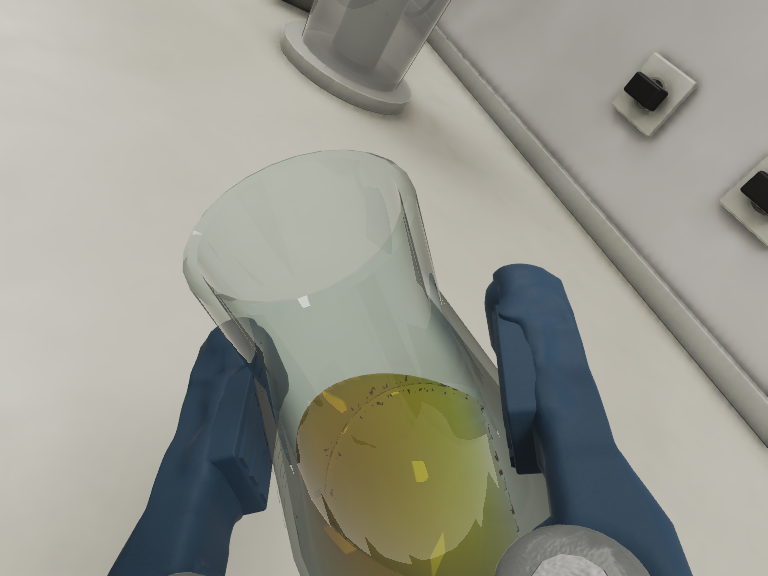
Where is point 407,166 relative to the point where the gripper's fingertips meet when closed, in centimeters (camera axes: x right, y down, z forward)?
(2.9, -15.9, 52.1)

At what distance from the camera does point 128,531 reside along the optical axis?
9.18 inches

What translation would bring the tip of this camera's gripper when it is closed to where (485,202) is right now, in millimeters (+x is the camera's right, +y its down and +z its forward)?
(132, -122, 562)

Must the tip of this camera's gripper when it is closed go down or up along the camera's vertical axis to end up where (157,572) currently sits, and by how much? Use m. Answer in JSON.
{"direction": "down", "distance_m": 0.030}

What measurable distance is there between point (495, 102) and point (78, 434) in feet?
2.915

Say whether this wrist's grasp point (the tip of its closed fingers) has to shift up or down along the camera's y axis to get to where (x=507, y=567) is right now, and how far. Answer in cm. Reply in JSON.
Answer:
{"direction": "down", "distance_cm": 2.2}

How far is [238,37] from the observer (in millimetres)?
666

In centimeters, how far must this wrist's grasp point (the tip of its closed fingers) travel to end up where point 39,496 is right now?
19.6

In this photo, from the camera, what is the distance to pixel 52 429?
0.810 ft

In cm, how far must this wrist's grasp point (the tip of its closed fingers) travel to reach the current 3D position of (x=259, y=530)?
18.6

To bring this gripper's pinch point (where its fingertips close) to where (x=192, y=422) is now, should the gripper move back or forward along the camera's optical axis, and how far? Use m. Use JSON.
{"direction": "back", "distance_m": 0.021}

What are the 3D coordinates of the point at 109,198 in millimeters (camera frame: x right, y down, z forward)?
(-190, -62, 366)

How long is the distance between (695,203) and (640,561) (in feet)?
2.406

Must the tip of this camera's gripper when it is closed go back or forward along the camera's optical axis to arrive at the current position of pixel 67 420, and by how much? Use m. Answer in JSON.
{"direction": "forward", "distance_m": 0.130}

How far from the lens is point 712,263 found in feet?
2.157

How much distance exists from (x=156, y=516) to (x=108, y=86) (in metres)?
0.475

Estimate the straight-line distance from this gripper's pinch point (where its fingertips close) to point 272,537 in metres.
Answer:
0.187

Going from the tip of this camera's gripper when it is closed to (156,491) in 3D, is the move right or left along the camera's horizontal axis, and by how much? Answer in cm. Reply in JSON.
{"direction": "left", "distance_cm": 3.7}

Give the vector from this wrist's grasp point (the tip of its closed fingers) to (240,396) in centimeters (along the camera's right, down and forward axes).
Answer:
(-2.7, 1.0, -2.0)

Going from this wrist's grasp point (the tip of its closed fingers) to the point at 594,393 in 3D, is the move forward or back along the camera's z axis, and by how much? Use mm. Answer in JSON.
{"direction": "back", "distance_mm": 39}
